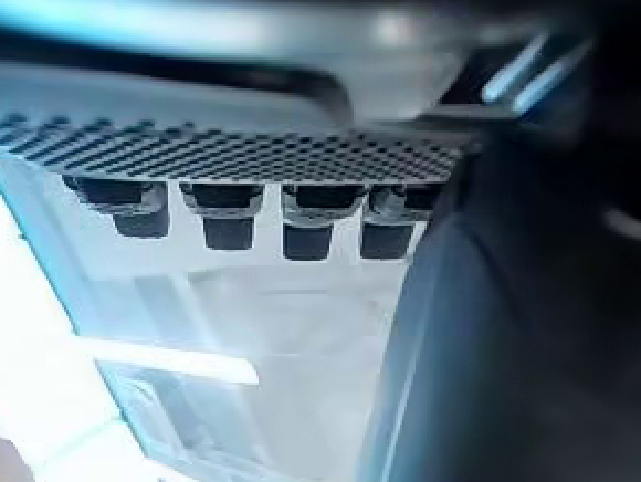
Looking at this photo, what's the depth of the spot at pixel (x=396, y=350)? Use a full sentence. The camera depth at the spot at pixel (x=396, y=350) is 6.0 centimeters.
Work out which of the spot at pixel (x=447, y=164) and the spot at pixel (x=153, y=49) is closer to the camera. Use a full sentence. Of the two, the spot at pixel (x=447, y=164) and the spot at pixel (x=153, y=49), the one nearest the camera is the spot at pixel (x=153, y=49).
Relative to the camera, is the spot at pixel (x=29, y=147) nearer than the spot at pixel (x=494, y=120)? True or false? False
